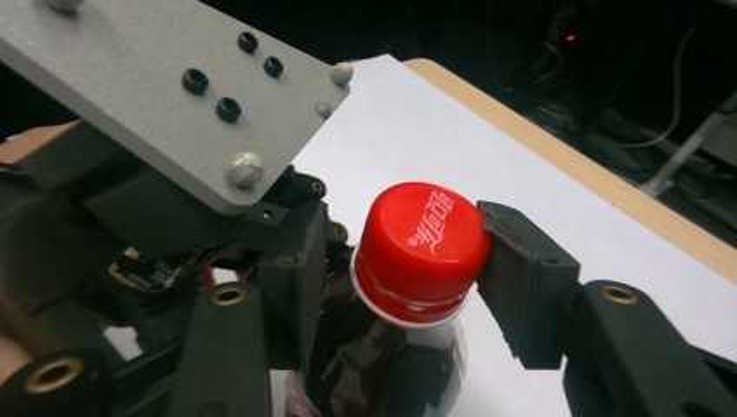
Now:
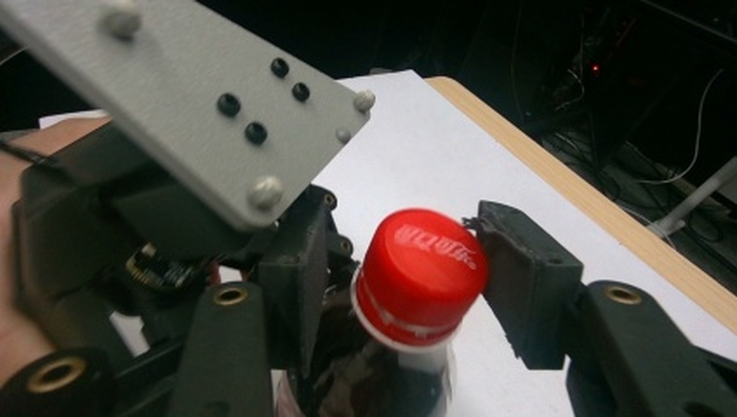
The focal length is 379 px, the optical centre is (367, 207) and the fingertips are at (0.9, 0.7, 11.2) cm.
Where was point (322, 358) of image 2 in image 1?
[327, 348]
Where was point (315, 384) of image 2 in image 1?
[323, 375]
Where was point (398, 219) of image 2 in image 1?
[392, 195]
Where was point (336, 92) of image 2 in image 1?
[311, 67]
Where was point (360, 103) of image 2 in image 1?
[338, 76]
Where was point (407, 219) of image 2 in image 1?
[401, 193]
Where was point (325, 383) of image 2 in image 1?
[334, 371]
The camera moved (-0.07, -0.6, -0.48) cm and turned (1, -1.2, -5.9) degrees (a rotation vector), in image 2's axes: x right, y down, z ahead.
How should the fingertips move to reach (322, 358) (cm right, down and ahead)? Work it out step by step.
Match in image 1: (327, 348)
Lens distortion: small
With the camera's turn undone = (327, 348) rotated by (-1, 1.2, 5.9) degrees = (320, 351)
Parallax in y = 351 − 358 = -7 px, too small to triangulate
Estimated depth ≈ 12.3 cm
Right of the camera = (x − centre x) × depth / focal length = (322 − 367) × 12.3 / 379 = -1.5 cm
Down from the camera = (y − centre y) × depth / focal length = (358 − 207) × 12.3 / 379 = 4.9 cm
From the fingertips = (right, down, depth) − fingertips = (-1.5, 4.9, 12.3) − (0.9, 0.7, 11.2) = (-2.4, 4.2, 1.1) cm
Between the fingers? no
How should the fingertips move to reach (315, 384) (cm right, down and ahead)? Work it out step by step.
Match in image 1: (323, 375)
Lens distortion: small
With the camera's turn undone = (323, 375) rotated by (-1, 1.2, 5.9) degrees = (313, 377)
Parallax in y = 377 − 384 = -7 px, too small to triangulate
Estimated depth ≈ 12.3 cm
Right of the camera = (x − centre x) × depth / focal length = (315 − 367) × 12.3 / 379 = -1.7 cm
Down from the camera = (y − centre y) × depth / focal length = (384 − 207) × 12.3 / 379 = 5.7 cm
From the fingertips = (right, down, depth) − fingertips = (-1.7, 5.7, 12.3) − (0.9, 0.7, 11.2) = (-2.6, 5.0, 1.1) cm
Between the fingers? no
